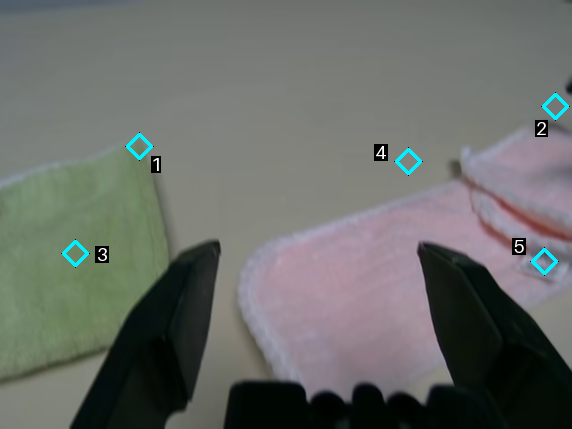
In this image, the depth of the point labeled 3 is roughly 21.8 cm.
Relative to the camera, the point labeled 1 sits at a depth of 30.1 cm.
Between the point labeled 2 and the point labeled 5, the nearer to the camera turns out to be the point labeled 5.
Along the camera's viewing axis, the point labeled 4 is 34.0 cm out.
